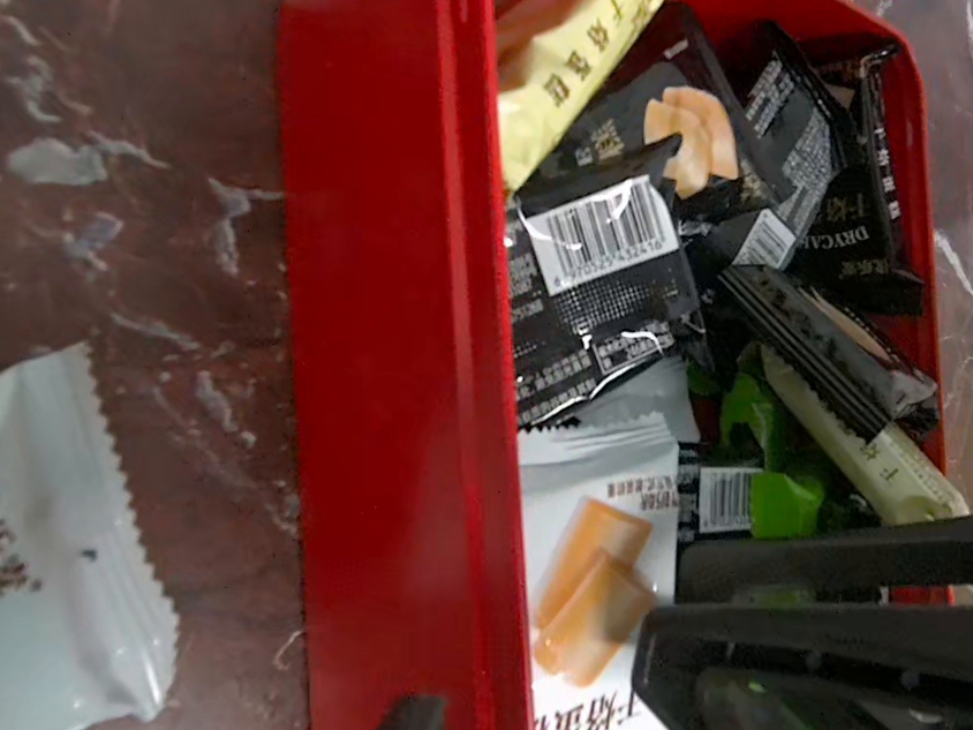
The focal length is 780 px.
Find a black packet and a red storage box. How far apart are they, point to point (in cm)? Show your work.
Black packet: pixel (603, 298), depth ≈ 14.9 cm
Red storage box: pixel (404, 374), depth ≈ 12.2 cm
Gap in the image plane ≈ 3.4 cm
Depth gap = 14.9 - 12.2 = 2.7 cm
Distance = √(gap in the image plane² + depth gap²) = √(3.4² + 2.7²) = 4.3 cm
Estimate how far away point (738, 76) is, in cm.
21.9
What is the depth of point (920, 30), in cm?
41.6
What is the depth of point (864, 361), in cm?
19.5
